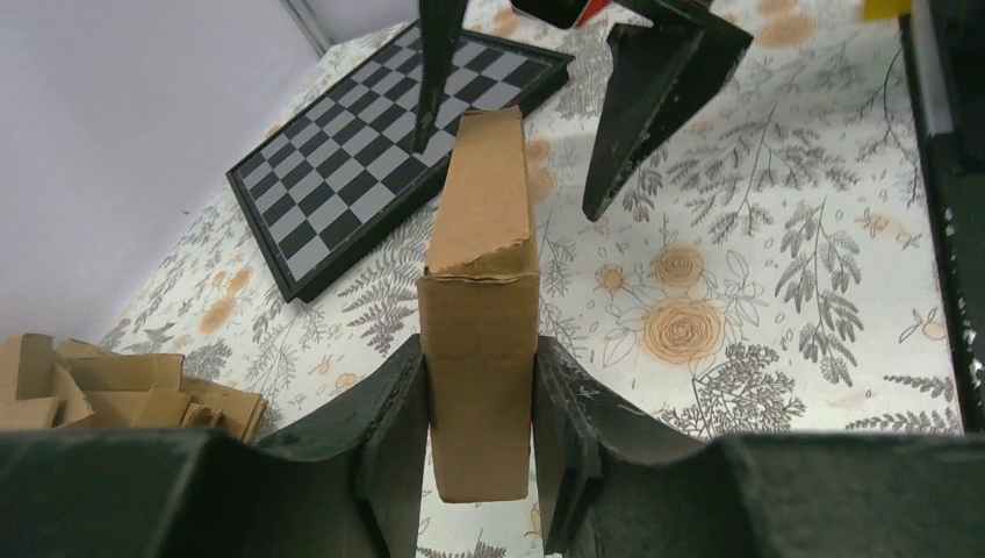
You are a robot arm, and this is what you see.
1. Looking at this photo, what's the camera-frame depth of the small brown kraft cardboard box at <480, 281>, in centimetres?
10.5 centimetres
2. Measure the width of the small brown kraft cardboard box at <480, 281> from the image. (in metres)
0.026 metres
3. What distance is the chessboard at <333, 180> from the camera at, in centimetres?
47.9 centimetres
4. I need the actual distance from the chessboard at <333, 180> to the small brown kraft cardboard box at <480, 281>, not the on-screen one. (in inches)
16.3 inches
